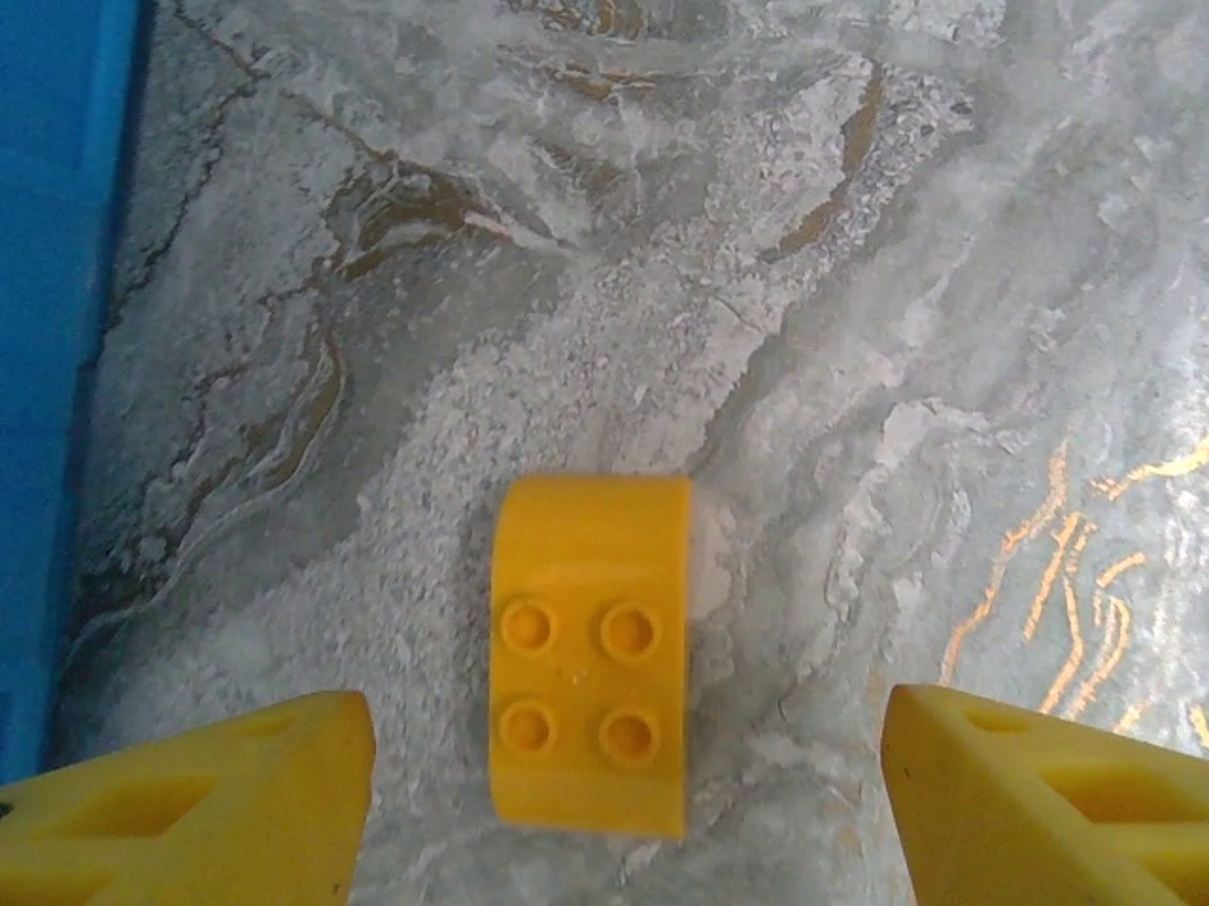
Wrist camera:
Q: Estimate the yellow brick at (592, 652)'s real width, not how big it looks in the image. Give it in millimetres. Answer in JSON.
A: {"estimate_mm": 32}
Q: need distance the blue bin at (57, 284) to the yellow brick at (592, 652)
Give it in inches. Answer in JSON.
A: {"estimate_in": 4.3}
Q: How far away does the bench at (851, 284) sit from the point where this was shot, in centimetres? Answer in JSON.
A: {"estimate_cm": 13.1}
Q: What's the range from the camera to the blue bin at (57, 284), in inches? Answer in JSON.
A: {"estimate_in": 4.9}
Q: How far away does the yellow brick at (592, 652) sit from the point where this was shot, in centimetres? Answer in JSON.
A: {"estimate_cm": 11.7}
